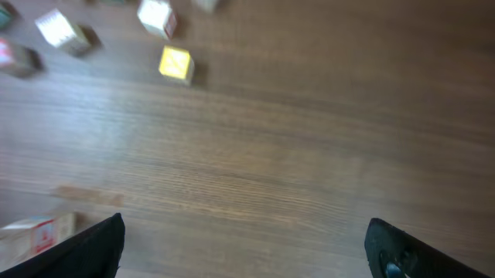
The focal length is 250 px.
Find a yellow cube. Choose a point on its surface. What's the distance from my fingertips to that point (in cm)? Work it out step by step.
Where the fingertips would meet: at (244, 230), depth ≈ 9.5 cm
Yellow cube: at (175, 69), depth ≈ 29.1 cm
Ahead = object depth - fingertip depth = 29.1 - 9.5 = 19.6 cm
Right of the fingertips ≈ -8.0 cm
Down from the fingertips ≈ -11.5 cm
Distance = sqrt(ahead^2 + right^2 + down^2) = sqrt(19.6^2 + (-8.0)^2 + (-11.5)^2) = 24.1 cm
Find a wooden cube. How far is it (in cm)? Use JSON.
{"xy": [63, 33], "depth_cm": 29.1}
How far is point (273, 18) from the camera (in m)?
0.327
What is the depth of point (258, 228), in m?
0.314
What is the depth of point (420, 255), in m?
0.067
